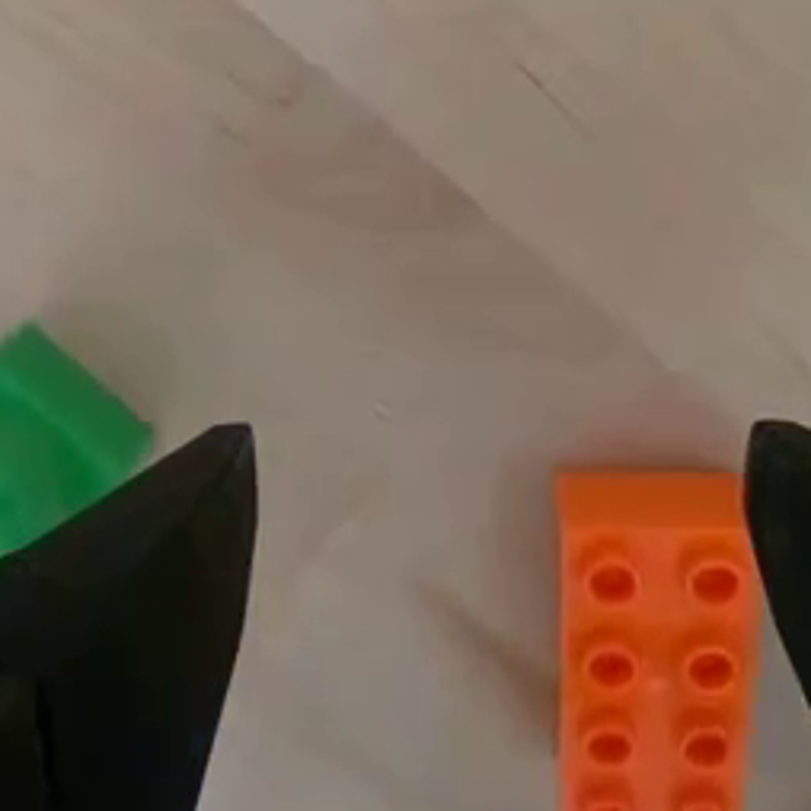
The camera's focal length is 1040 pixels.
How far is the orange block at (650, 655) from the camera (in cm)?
17.3
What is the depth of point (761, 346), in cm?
17.7
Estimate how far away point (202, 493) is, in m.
0.087
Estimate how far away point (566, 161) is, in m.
0.171
